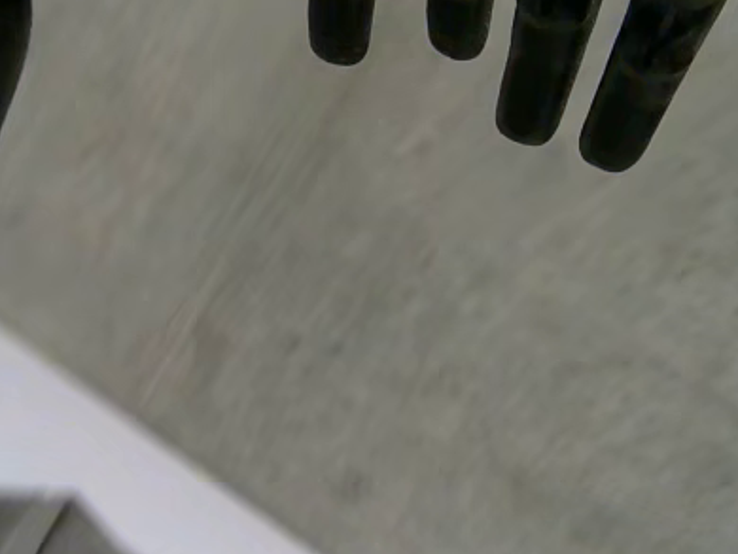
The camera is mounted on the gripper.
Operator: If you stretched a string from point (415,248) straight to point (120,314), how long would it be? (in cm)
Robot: 28.5
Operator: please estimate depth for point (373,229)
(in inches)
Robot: 25.5
